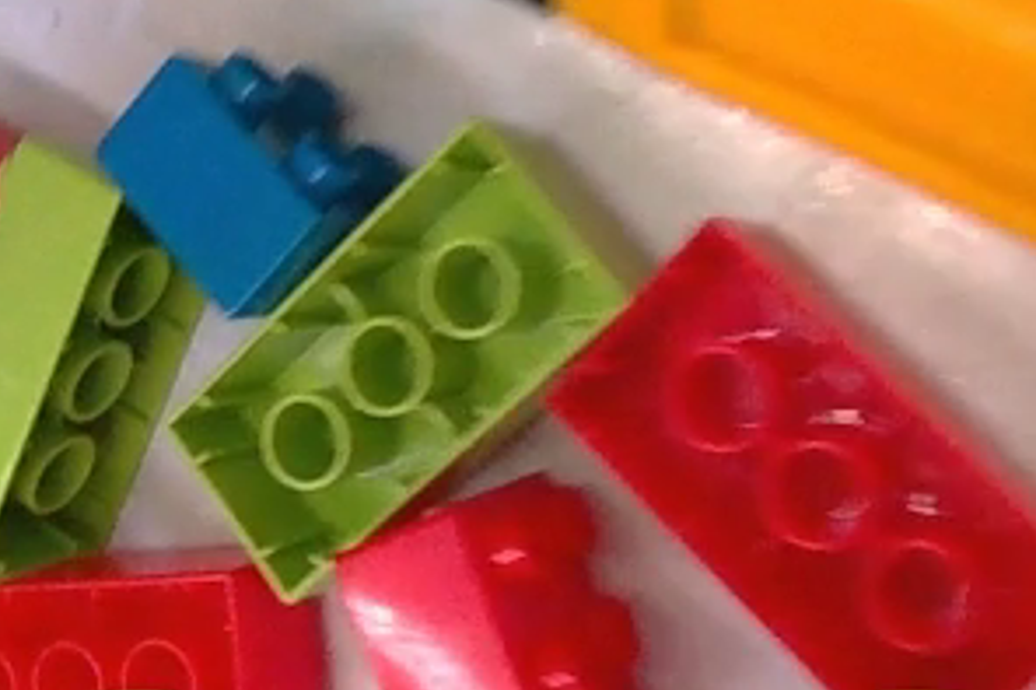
<question>Tell me if the long red brick at <831, 509> is wider than 5cm. True or false?</question>
<answer>False</answer>
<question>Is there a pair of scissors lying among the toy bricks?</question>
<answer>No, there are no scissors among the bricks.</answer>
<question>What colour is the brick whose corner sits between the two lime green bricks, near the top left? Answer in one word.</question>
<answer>Blue</answer>
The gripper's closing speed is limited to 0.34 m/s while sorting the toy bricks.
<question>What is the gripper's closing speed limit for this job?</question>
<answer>The gripper's closing speed limit is 0.34 m/s.</answer>
<question>How much length does the long red brick at <831, 509> have?</question>
<answer>I'd say 6.2cm.</answer>
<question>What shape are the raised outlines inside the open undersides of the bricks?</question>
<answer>Round rings in a row</answer>
